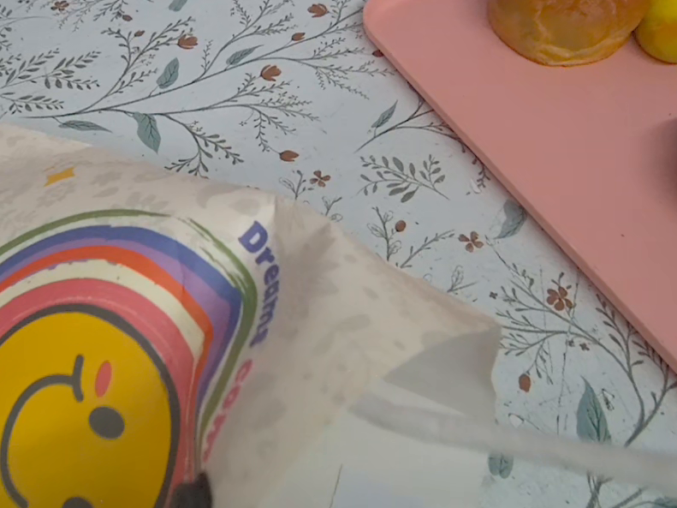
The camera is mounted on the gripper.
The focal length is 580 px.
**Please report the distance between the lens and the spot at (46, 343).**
4.8 in

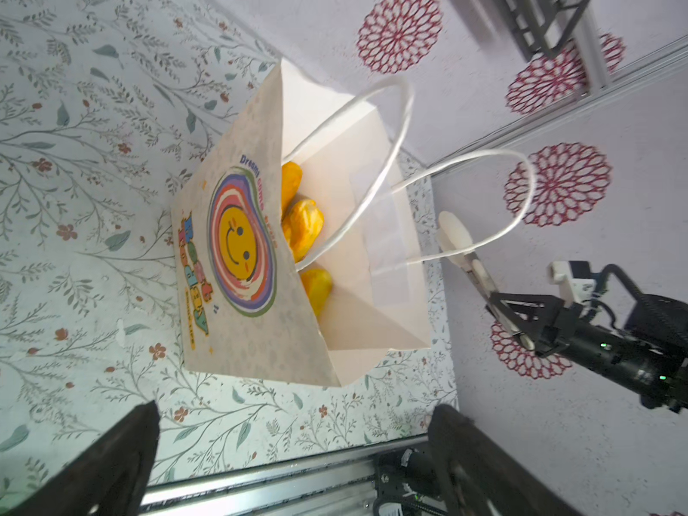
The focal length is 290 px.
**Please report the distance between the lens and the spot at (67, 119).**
11.6 in

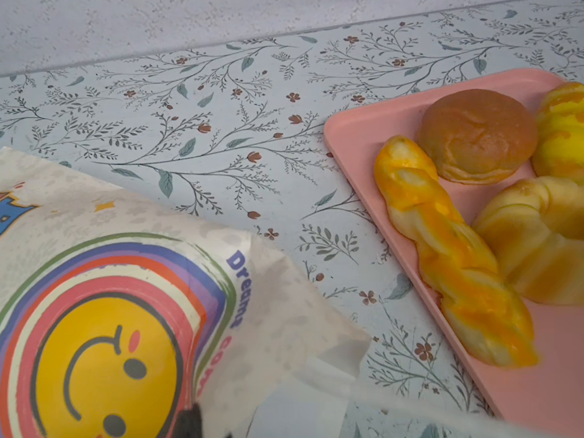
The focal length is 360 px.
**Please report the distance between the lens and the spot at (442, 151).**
14.7 in

